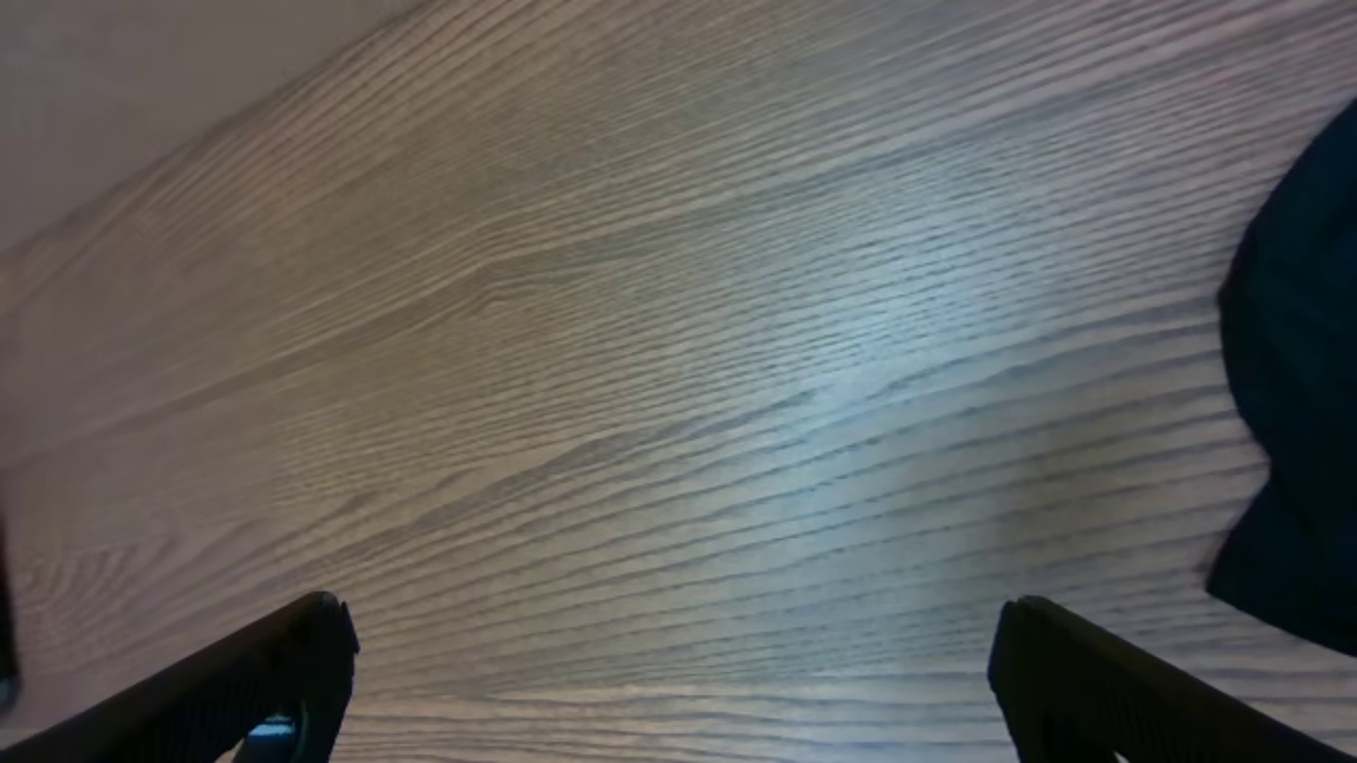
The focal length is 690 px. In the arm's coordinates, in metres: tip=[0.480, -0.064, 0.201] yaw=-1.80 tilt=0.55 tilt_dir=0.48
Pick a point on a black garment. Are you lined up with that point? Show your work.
Black garment: at (1283, 573)
Spot straight below the gripper: (860, 454)
Error right in the image ≈ 0.141 m
Error up in the image ≈ -0.032 m
Image right, in the arm's axes = (cos(yaw), sin(yaw)) = (cos(-1.80), sin(-1.80)) = (-0.227, -0.974)
Image up, in the arm's axes = (-sin(yaw), cos(yaw)) = (0.974, -0.227)
Move = error right · image right + error up · image up = 0.141 · (-0.227, -0.974) + (-0.032) · (0.974, -0.227) = (-0.063, -0.130) m
New position = tip + move = (0.480, -0.064) + (-0.063, -0.130) = (0.417, -0.194) m
Distance to move = √((-0.063)² + (-0.130)²) = 0.144 m
Lined up (within 0.02 m)? 0.144 ≥ 0.02, so no
